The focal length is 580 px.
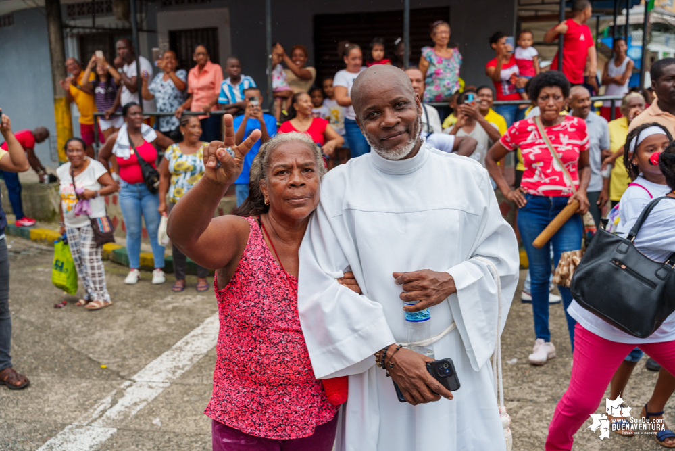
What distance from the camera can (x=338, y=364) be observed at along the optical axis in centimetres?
190

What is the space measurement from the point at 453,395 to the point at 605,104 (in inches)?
291

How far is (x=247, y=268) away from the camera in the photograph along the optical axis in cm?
194

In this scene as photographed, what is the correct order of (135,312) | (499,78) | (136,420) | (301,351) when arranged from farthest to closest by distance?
(499,78) > (135,312) > (136,420) > (301,351)

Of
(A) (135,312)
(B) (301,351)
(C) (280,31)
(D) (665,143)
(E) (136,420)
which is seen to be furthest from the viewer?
(C) (280,31)

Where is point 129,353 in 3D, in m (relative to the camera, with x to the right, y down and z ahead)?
(-1.63, 1.00, 4.54)

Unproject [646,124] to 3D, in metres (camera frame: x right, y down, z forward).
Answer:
(1.61, -0.53, 3.00)

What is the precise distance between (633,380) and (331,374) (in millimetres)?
2816

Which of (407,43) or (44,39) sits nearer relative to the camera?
(407,43)

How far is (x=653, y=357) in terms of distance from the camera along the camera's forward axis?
8.79 ft

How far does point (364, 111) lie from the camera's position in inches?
79.6

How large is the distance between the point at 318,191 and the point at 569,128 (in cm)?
268

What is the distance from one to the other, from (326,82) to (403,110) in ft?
18.3

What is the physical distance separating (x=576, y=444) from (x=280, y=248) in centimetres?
224

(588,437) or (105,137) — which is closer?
(588,437)

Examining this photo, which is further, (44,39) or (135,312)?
(44,39)

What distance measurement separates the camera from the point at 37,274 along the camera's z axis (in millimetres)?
6750

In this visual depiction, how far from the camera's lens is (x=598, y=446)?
10.3 ft

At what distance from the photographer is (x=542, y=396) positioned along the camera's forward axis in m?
3.69

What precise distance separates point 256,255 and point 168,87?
616cm

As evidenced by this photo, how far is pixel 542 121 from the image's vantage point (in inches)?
159

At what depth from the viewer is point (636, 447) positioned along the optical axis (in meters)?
3.11

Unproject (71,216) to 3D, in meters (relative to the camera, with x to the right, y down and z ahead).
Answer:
(-2.55, -0.08, 5.55)
